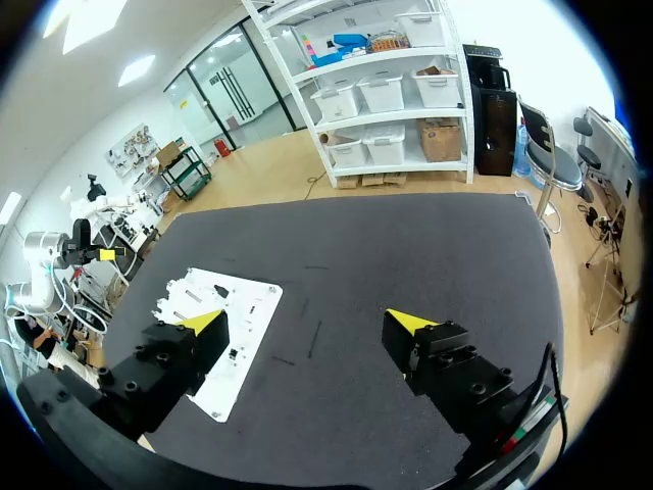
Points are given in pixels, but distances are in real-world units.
So how far is the spot at pixel 164,143 from the spot at pixel 295,164?
=> Roughly 2.82 metres.
depth from camera for the spot at pixel 345,161
=> Roughly 1.52 metres.
What's the depth of the spot at pixel 488,286 in this frame?
=> Roughly 0.22 metres.
Find the distance between the spot at pixel 207,98 and the spot at pixel 324,182.
=> Roughly 2.85 metres.
